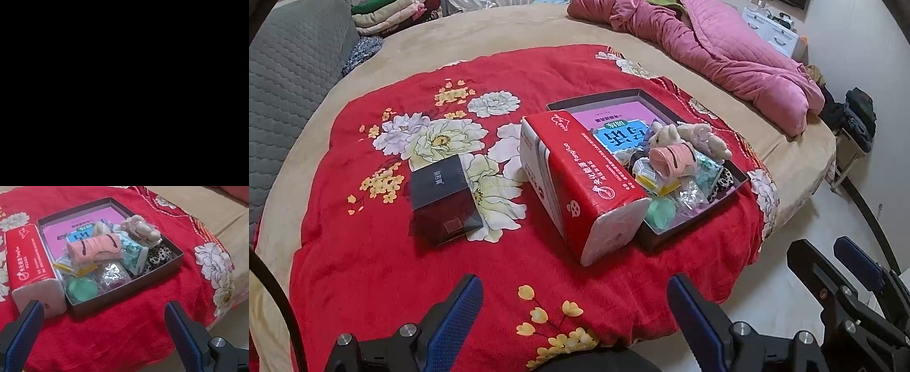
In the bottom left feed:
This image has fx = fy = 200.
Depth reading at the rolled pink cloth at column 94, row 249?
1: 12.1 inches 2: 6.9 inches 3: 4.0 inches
1
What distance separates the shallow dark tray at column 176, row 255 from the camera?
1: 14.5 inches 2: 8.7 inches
1
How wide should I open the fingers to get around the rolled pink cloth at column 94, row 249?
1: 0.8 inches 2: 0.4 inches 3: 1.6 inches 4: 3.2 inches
3
